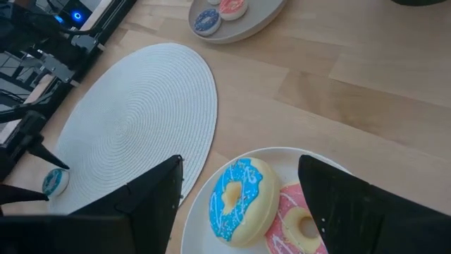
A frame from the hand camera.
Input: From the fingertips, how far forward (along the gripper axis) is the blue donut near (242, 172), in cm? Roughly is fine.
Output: 9 centimetres.
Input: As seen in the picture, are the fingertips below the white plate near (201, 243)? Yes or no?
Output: No.
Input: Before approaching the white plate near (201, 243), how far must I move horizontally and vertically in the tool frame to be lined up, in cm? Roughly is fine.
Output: Move the gripper 4 centimetres left and 15 centimetres down.
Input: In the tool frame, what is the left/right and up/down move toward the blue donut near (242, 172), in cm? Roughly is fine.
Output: The sideways and vertical offset from the gripper's axis to the blue donut near (242, 172) is 1 centimetre right and 6 centimetres down.
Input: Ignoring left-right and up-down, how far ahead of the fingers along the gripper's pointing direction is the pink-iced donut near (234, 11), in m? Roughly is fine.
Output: Approx. 0.31 metres.
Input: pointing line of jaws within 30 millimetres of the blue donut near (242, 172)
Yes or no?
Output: No.
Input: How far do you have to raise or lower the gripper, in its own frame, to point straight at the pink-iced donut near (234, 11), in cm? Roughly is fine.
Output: Go 10 centimetres up.
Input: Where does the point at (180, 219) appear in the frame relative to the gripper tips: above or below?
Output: The point at (180, 219) appears below the gripper tips in the frame.
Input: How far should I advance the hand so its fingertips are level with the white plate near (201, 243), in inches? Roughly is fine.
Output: About 4 inches along the axis.
